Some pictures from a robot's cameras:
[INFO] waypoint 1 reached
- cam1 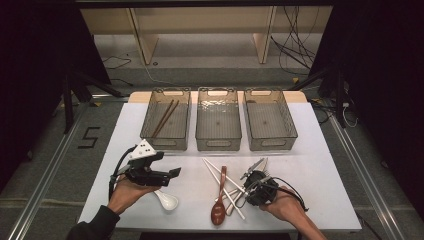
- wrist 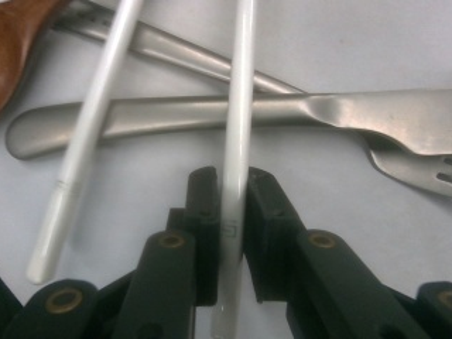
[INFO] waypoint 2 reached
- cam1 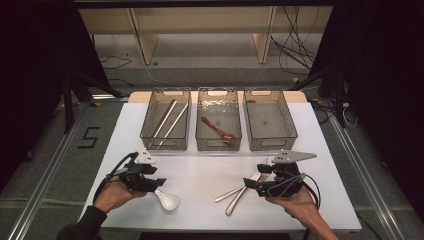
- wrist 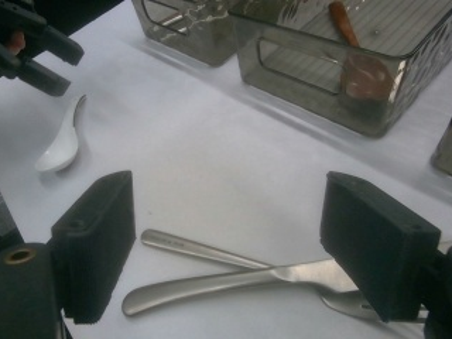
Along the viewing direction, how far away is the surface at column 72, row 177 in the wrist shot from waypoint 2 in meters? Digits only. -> 0.291
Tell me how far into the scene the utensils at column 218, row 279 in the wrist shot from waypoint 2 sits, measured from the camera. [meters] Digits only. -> 0.202
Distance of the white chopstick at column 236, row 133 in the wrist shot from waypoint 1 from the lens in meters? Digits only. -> 0.088
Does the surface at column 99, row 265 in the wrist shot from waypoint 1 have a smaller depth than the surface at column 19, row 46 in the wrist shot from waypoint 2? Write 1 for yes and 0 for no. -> 1
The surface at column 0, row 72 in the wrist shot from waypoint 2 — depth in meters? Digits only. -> 0.245
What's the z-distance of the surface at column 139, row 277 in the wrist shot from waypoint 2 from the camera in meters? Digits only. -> 0.220
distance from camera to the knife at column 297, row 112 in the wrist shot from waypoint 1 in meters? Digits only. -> 0.101
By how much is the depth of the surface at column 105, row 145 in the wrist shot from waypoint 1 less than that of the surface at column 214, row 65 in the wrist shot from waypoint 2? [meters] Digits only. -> 0.239
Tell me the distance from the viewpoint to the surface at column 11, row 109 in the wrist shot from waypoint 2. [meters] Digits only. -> 0.380
